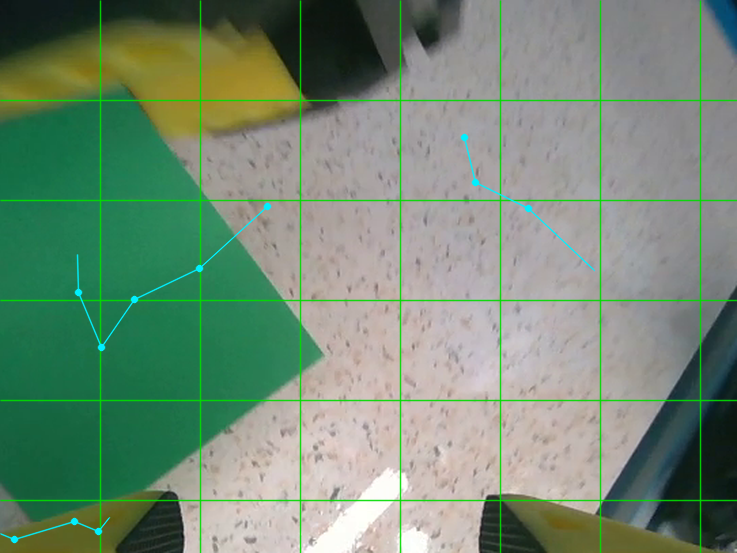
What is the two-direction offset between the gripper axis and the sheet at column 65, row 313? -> 3.2 inches left / 0.1 inches up.
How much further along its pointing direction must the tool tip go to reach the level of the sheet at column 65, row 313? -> 3.0 inches.
